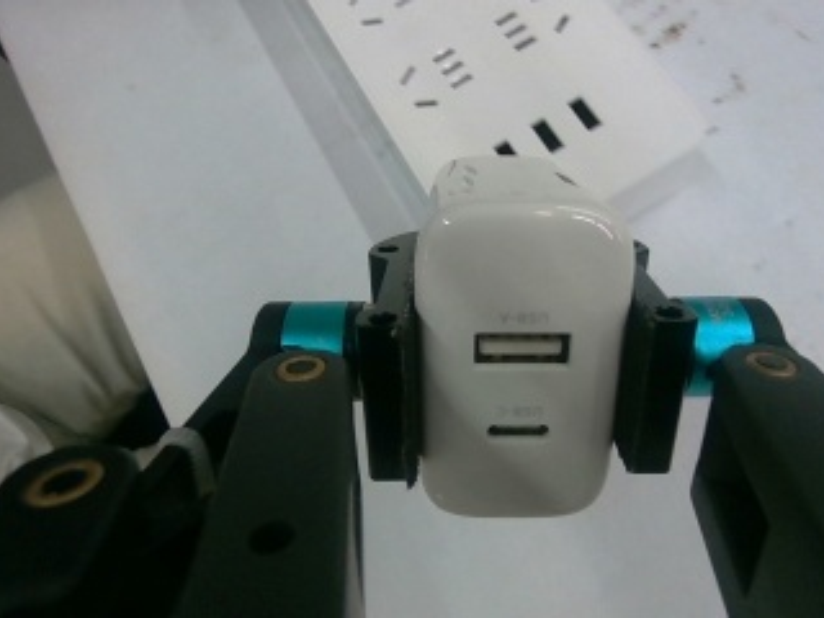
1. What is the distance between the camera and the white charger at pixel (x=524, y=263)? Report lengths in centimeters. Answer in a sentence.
Relative to the camera, the white charger at pixel (x=524, y=263) sits at a depth of 8.5 centimeters.
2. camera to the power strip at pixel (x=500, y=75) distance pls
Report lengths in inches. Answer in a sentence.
Measured from the camera, the power strip at pixel (x=500, y=75) is 7.4 inches away.
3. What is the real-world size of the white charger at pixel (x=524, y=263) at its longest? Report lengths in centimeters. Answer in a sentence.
Lengthwise, the white charger at pixel (x=524, y=263) comes in at around 6.6 centimeters.
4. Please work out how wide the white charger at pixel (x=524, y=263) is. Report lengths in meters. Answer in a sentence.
To fit around the white charger at pixel (x=524, y=263), the fingers should spread 0.032 meters.
